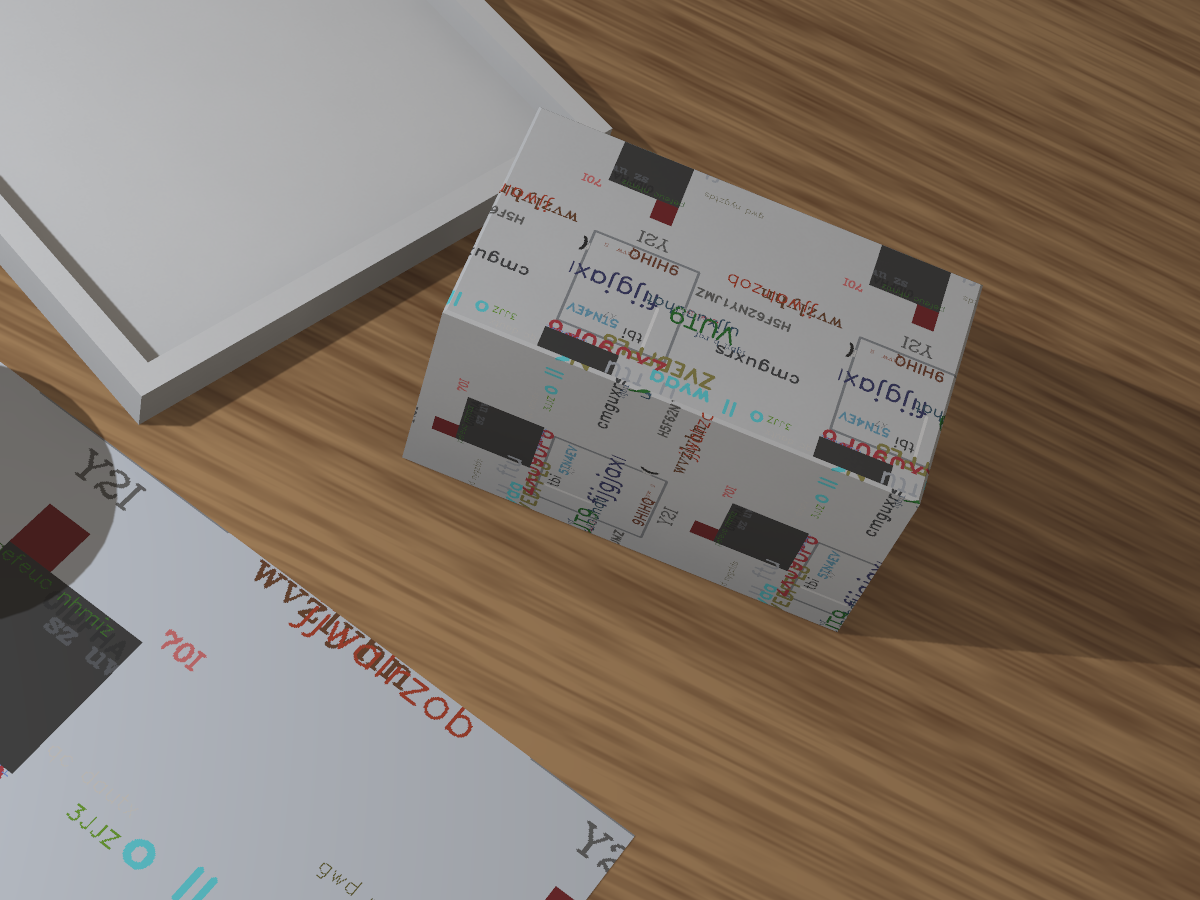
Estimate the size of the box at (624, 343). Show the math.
Physical span ≈ 12.6 cm
Edges: (459, 277), (930, 466)
Span in the image = sqrt((930 - 459)^2 + (466 - 277)^2) = 508 px
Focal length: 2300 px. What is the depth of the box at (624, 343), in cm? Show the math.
Distance = focal length * physical span / span in the image = 2300 * 12.6 / 508 = 57.0 cm
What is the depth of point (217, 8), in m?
0.685
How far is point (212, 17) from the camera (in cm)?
68.3
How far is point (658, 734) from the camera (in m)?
0.591
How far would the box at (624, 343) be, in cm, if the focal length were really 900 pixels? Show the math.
Distance = focal length * physical span / span in the image = 900 * 12.6 / 508 = 22.3 cm
